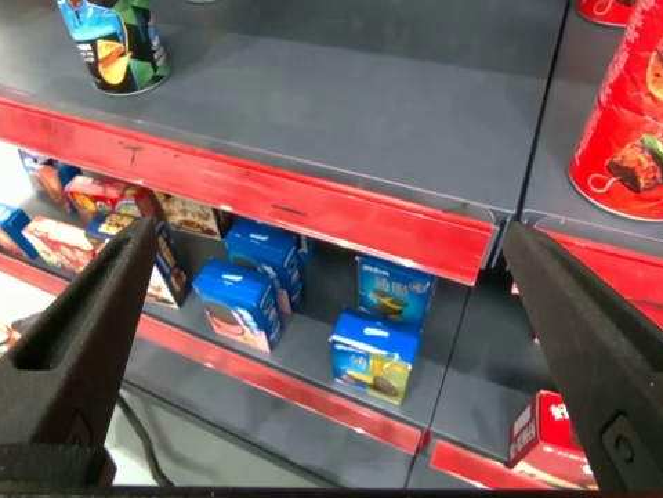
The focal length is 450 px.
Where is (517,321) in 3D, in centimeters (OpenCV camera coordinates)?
(26.9, 10.6, 67.5)

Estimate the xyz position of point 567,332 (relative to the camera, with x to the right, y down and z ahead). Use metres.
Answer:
(0.049, 0.018, 0.098)

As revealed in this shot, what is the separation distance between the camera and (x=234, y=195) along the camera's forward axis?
32.3 centimetres

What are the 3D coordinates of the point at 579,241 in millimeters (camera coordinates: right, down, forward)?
(133, -4, 250)

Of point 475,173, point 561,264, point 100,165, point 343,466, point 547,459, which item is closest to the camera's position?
point 561,264

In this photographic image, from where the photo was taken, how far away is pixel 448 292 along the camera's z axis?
0.712 metres

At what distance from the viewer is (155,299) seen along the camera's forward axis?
71.5cm

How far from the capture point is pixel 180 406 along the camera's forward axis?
102.2 cm

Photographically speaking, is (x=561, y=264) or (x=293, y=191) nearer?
(x=561, y=264)

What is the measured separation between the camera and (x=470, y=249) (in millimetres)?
272

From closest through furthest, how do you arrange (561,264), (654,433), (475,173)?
(654,433) < (561,264) < (475,173)

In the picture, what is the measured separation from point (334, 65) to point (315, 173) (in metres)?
0.121

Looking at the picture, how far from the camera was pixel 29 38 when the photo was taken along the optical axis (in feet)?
1.431

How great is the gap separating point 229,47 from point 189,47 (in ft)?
0.128

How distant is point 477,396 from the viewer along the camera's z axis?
61.1 centimetres

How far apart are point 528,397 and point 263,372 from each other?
36.1cm

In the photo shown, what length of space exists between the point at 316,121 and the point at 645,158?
19.4 cm

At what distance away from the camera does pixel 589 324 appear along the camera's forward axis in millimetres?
91

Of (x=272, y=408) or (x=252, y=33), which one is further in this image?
(x=272, y=408)

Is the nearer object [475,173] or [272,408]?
[475,173]

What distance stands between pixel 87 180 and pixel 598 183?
75.5cm

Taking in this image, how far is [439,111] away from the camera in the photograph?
1.051 feet

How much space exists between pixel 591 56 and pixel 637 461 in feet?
1.160
